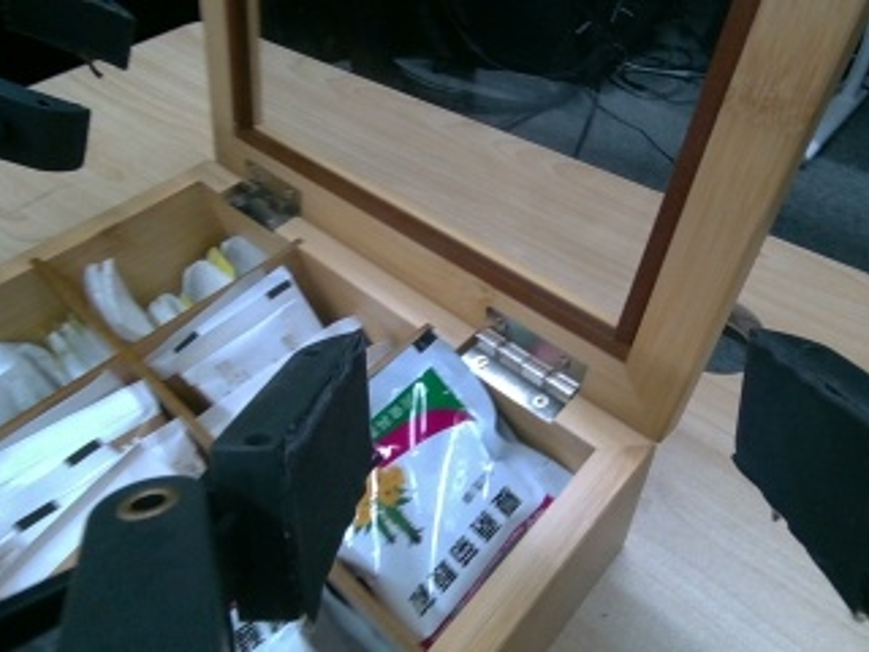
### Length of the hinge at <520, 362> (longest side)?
1.5in

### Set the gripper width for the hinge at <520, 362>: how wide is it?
0.8in

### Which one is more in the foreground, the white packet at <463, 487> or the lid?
The white packet

